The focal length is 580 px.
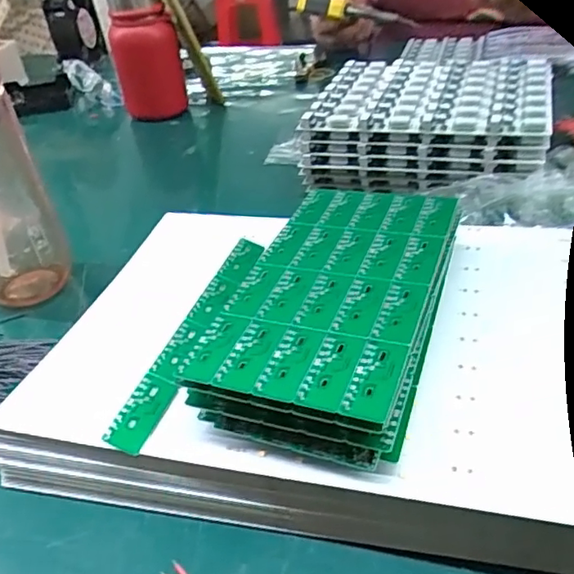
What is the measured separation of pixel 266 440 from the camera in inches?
10.69

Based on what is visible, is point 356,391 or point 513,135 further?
point 513,135

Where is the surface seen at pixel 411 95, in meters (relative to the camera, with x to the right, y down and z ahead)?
(0.115, -0.177, 0.537)

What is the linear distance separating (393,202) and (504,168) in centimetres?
16.0

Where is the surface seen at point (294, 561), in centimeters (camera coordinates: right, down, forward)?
(0.4, 12.8, 27.1)

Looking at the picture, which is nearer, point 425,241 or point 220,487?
point 220,487

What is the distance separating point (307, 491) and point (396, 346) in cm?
7.7

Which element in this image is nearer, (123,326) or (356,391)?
(356,391)

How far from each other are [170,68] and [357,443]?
0.692 m

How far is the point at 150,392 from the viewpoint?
30.9cm

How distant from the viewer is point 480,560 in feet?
0.841

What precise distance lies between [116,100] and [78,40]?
23.8cm

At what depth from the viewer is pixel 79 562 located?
0.280m

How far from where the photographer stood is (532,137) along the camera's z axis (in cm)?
45.9

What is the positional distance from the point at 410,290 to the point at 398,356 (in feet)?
0.162

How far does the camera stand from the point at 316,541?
0.276 metres

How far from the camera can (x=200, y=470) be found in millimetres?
278

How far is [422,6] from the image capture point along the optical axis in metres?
1.063

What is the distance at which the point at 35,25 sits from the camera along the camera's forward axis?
1134 mm

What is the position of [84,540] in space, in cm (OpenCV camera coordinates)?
(-10.1, 12.7, 29.0)

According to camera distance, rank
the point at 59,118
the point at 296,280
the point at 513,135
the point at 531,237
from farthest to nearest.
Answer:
the point at 59,118 → the point at 513,135 → the point at 531,237 → the point at 296,280

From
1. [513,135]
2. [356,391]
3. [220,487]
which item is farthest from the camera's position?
[513,135]

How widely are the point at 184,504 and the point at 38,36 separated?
1146mm
